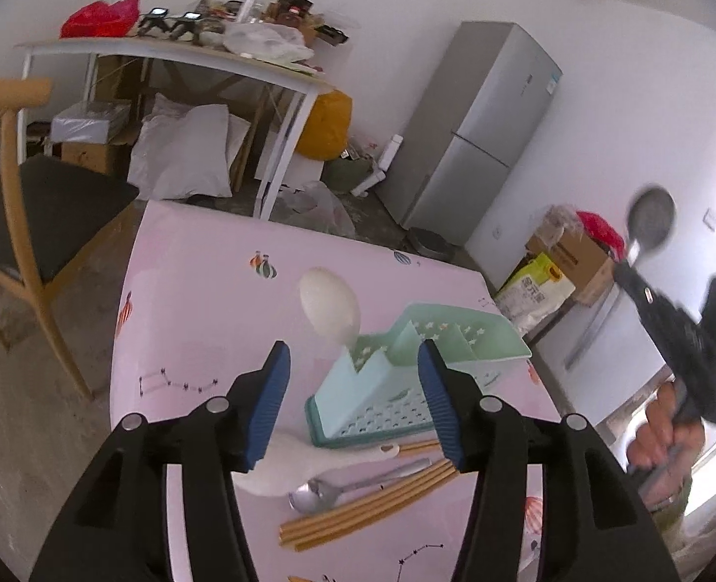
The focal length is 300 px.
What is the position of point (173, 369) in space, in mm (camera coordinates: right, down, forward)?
(-172, 76, 240)

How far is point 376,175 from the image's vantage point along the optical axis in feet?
6.594

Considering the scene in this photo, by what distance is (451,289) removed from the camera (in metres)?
0.609

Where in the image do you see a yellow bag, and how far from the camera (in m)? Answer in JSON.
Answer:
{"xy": [327, 126], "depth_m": 1.479}

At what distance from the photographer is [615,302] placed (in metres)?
1.175

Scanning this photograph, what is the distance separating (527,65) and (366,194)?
1.478 metres

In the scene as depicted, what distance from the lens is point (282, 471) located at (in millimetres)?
222

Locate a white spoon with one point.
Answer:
(330,304)

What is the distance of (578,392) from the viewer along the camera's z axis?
130.1 centimetres

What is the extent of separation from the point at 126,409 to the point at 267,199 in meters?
0.848

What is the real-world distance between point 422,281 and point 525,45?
1.787 meters

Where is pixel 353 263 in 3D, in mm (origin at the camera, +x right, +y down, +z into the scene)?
(-7, -47, 518)

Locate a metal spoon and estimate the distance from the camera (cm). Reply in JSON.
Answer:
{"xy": [344, 487], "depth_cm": 23.2}

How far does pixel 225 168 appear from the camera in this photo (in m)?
1.255

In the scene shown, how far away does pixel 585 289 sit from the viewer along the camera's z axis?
3.776ft

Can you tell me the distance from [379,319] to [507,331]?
0.632 feet

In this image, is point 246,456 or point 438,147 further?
point 438,147

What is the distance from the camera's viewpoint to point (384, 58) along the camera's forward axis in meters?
1.597

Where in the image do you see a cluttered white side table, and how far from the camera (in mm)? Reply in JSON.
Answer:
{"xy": [181, 52], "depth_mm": 513}

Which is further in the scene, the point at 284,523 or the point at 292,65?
the point at 292,65

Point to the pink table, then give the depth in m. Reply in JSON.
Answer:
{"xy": [196, 284], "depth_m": 0.327}

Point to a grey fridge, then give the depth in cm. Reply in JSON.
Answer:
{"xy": [482, 141], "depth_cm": 160.7}
